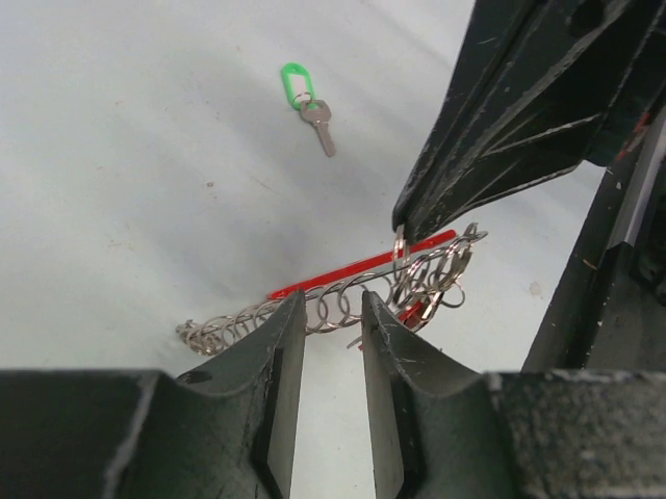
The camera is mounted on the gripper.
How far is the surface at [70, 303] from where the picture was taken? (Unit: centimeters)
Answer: 21.9 centimeters
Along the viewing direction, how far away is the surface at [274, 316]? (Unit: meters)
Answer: 0.117 meters
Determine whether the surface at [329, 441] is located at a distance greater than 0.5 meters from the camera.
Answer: Nope
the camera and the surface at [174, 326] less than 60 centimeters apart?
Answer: Yep
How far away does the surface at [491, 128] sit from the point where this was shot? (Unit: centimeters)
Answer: 12.5 centimeters
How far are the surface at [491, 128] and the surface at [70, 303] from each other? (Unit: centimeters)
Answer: 22.4 centimeters
